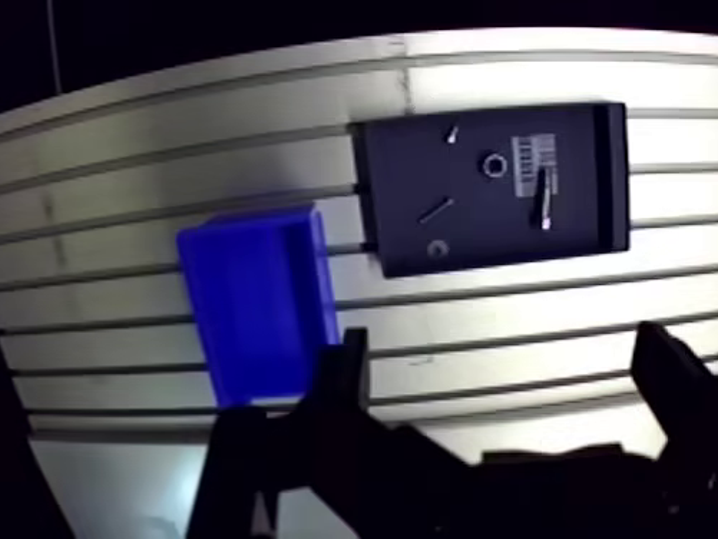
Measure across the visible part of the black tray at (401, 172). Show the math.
Physical span ~ 13.0 cm
Opposite edges: (487, 109), (503, 264)
Span in pixels = sqrt((503 - 487)**2 + (264 - 109)**2) = 156 px
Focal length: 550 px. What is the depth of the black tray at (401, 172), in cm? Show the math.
Distance = focal length * physical span / span in pixels = 550 * 13.0 / 156 = 45.8 cm
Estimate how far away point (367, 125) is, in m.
0.40
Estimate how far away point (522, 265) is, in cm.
47.4
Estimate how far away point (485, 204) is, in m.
0.45
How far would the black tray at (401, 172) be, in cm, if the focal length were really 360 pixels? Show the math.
Distance = focal length * physical span / span in pixels = 360 * 13.0 / 156 = 30.0 cm
